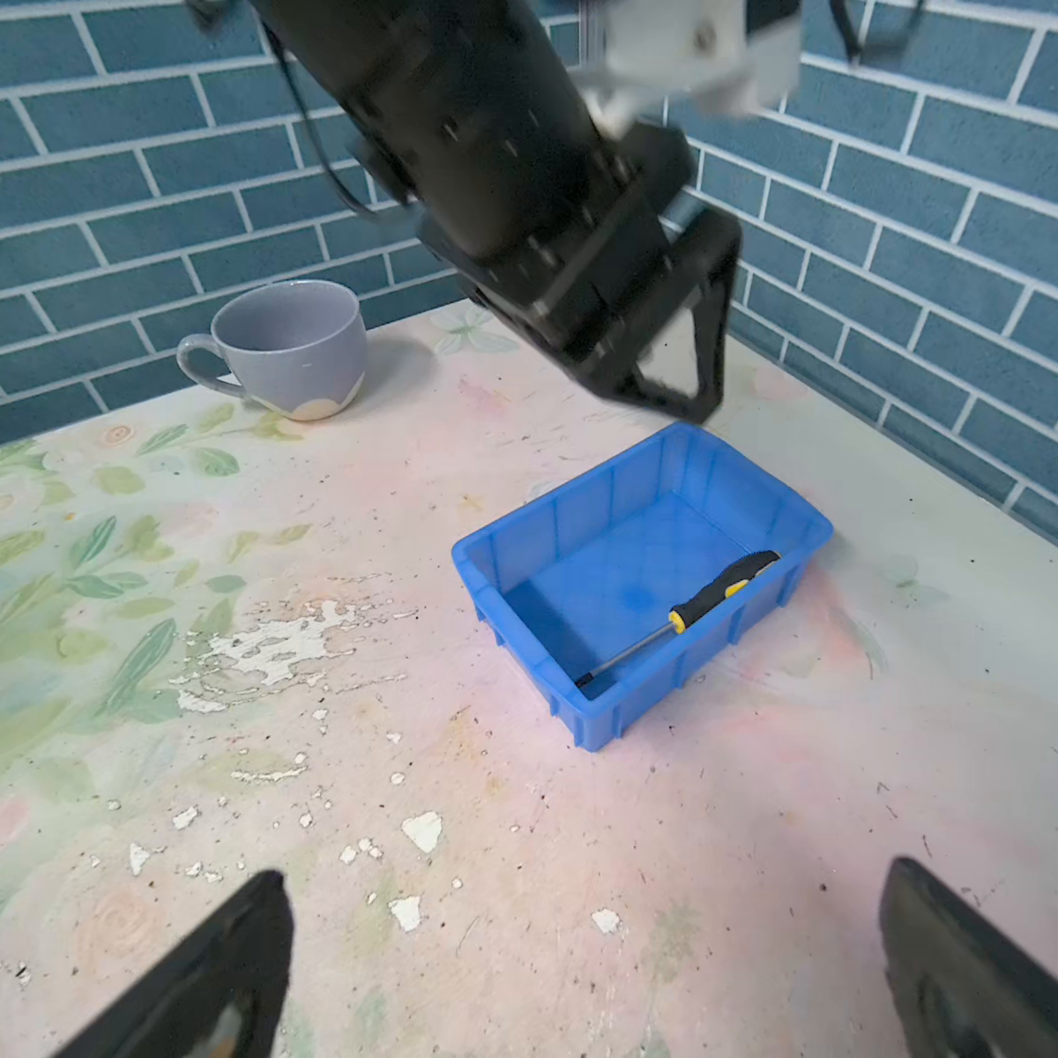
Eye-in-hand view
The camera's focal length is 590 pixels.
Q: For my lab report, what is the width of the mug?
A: approximately 0.137 m
